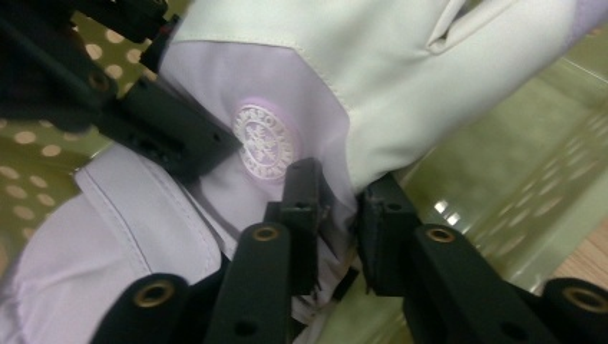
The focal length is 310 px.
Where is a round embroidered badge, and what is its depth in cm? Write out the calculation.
Position in the image: (266, 142)
Endpoints: (255, 105), (275, 179)
Size in the image = √((275 - 255)² + (179 - 105)²) = 77 px
True size ≈ 2.3 cm
Distance = focal length × true size / size in the image = 310 × 2.3 / 77 = 9.3 cm
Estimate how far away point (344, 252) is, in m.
0.096
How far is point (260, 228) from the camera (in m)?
0.070
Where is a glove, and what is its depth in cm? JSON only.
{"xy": [400, 79], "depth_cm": 7.8}
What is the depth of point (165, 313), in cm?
5.1
